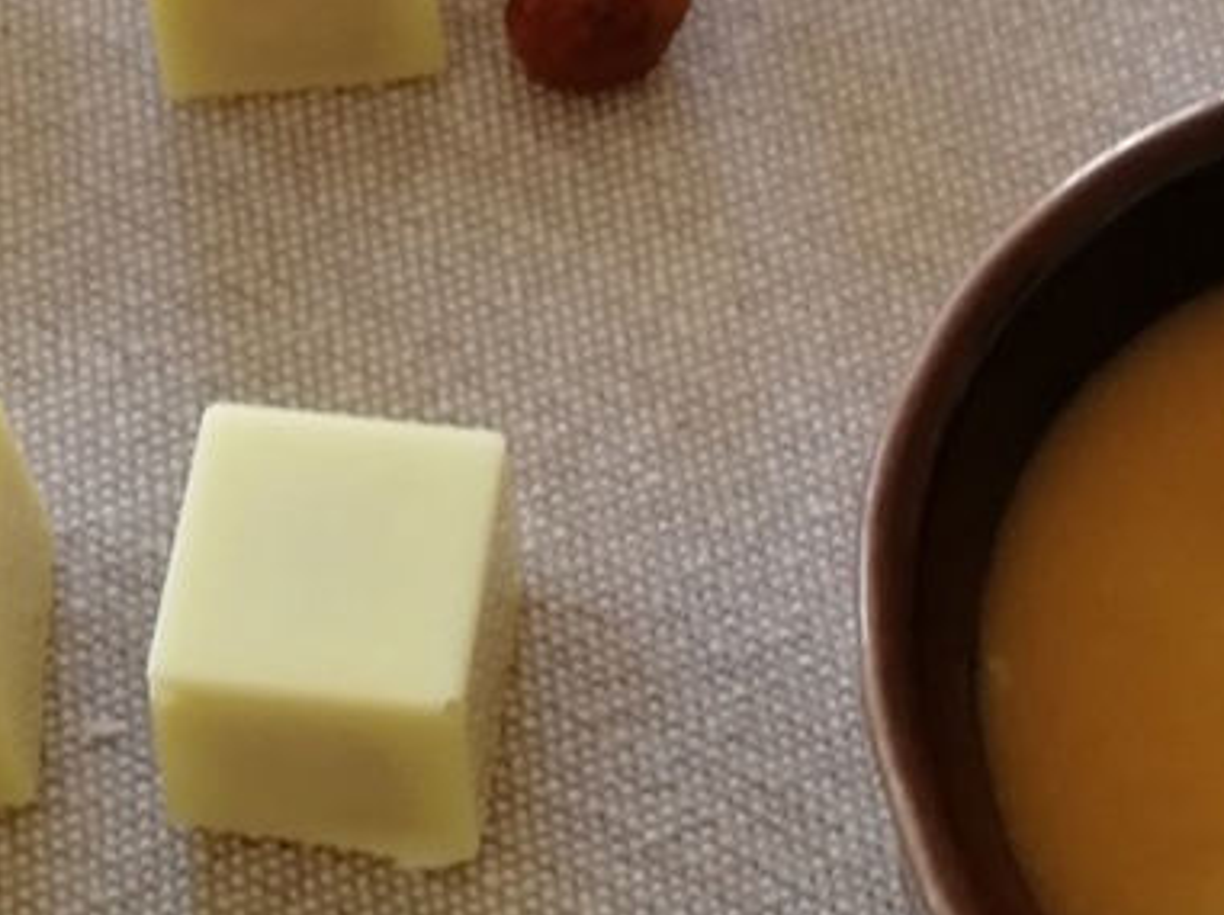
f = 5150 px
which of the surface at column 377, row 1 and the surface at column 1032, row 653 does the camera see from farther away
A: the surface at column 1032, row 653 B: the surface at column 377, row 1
B
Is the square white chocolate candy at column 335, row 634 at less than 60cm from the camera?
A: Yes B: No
A
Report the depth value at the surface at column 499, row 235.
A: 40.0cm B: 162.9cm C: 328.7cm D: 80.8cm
A
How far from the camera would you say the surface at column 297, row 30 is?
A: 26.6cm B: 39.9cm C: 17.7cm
B
